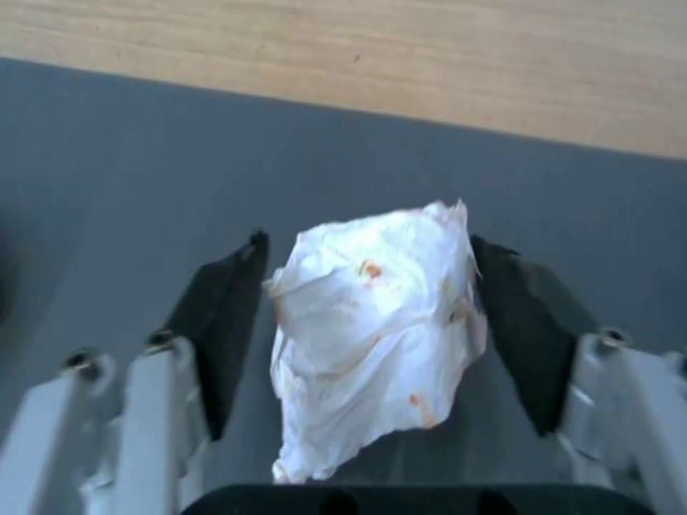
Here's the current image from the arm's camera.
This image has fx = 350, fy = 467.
**Estimate how far from the lens the point at x=139, y=121 is.
[a] 111 mm
[b] 50 mm
[c] 75 mm
[d] 164 mm**
[d]

**Order the point at x=451, y=307 and the point at x=379, y=69 by distance to the camera: which is closest?
[a] the point at x=451, y=307
[b] the point at x=379, y=69**
[a]

**camera to the point at x=426, y=464 distance pls
[a] 74 mm
[b] 30 mm
[c] 116 mm
[d] 47 mm**
[c]

**Is the point at x=349, y=189 further away from the camera than the point at x=251, y=403?
[a] Yes
[b] No**
[a]

**Could you estimate how far the point at x=337, y=446 is from the camera?
[a] 148 mm
[b] 92 mm**
[b]

